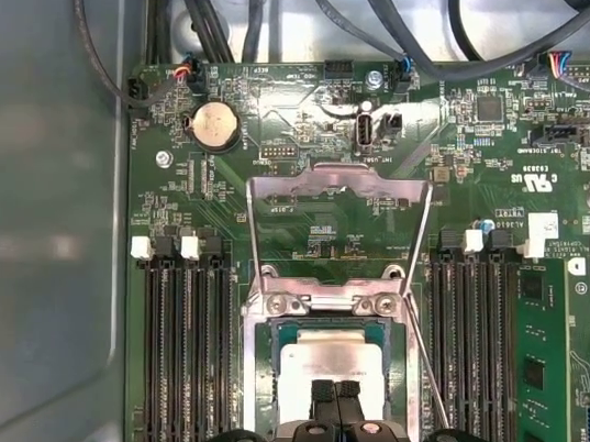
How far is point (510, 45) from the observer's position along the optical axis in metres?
0.207

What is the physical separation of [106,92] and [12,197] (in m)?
0.072

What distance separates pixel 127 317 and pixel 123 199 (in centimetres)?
5.2

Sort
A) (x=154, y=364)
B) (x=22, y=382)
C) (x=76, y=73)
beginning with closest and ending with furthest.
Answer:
(x=22, y=382) < (x=76, y=73) < (x=154, y=364)

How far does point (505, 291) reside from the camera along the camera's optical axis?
0.180 metres

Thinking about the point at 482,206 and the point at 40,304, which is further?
the point at 482,206

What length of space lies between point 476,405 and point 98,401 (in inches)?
6.14

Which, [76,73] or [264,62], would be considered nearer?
[76,73]

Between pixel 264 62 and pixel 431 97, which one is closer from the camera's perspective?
pixel 431 97

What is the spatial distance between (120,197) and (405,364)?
0.143 metres

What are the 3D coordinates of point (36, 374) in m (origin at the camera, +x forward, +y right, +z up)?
(0.138, -0.081, -0.048)

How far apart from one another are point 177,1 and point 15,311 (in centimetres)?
16.4

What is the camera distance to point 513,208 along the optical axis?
7.41 inches

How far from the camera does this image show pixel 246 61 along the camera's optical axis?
0.696ft

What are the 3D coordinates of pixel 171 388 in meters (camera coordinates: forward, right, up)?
(0.188, -0.053, -0.072)

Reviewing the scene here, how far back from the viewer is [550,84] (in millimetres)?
192

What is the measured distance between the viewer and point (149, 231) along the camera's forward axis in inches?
7.71

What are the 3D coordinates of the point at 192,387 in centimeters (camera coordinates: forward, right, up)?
(18.6, -4.4, -7.1)

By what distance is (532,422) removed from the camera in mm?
165

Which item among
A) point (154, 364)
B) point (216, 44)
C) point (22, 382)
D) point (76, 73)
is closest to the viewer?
point (22, 382)

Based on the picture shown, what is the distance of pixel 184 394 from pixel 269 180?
0.326ft

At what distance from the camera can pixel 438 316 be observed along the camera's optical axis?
18.4cm

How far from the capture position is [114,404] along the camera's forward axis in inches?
7.31
